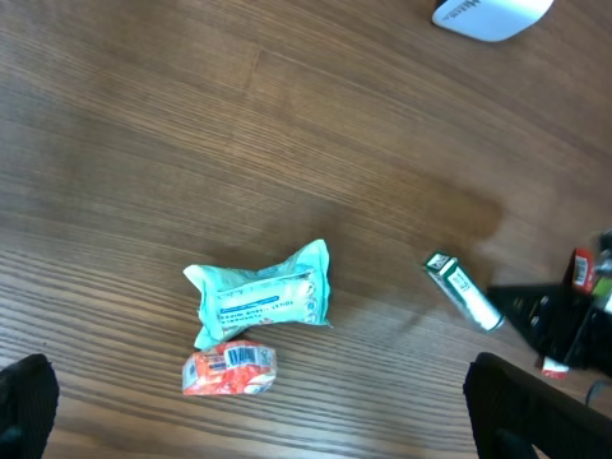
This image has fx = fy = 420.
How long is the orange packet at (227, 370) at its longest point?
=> Roughly 7.4 cm.
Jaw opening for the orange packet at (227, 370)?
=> Roughly 3.9 cm.
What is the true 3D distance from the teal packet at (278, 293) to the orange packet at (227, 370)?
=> Roughly 7.3 cm.
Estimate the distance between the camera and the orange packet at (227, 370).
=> Roughly 32.8 cm.
